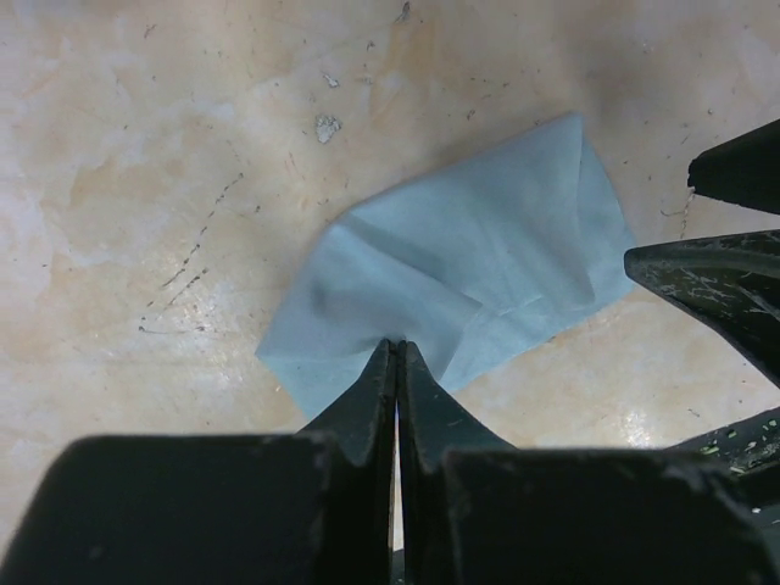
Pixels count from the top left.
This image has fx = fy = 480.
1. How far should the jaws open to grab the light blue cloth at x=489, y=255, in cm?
7.6 cm.
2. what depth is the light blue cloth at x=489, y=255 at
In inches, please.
6.6 in.
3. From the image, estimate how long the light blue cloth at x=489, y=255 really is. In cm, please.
13.9 cm.
